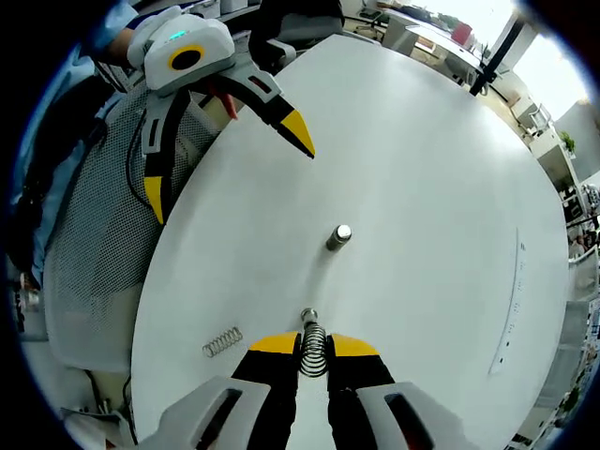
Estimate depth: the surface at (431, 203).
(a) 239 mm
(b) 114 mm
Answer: a
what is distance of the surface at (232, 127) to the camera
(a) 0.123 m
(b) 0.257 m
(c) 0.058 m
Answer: b
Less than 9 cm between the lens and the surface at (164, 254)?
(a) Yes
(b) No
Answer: b
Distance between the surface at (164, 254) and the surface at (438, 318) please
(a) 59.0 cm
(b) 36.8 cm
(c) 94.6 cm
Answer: b
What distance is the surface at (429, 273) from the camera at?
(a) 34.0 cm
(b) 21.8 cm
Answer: b
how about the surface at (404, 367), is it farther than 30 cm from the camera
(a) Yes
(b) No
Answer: b
